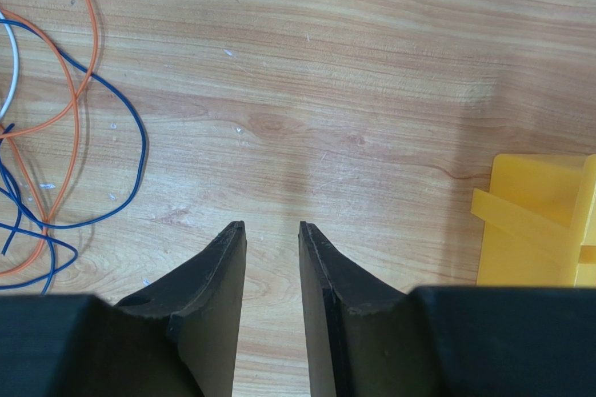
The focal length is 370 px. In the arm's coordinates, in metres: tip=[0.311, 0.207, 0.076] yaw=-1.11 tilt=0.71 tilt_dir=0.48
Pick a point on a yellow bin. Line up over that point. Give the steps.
Yellow bin: at (560, 209)
Where the gripper would land: (274, 202)
Offset right in the picture ≈ 0.113 m
Offset up in the picture ≈ 0.010 m
Picture right, in the arm's axes = (cos(yaw), sin(yaw)) = (cos(-1.11), sin(-1.11)) = (0.445, -0.896)
Picture up, in the arm's axes = (-sin(yaw), cos(yaw)) = (0.896, 0.445)
Move = offset right * picture right + offset up * picture up = 0.113 * (0.445, -0.896) + 0.010 * (0.896, 0.445) = (0.059, -0.097) m
New position = tip + move = (0.311, 0.207) + (0.059, -0.097) = (0.370, 0.110) m
Length of the move = sqrt(0.059^2 + (-0.097)^2) = 0.114 m
Lined up before the move (within 0.02 m)? 0.114 >= 0.02, so no
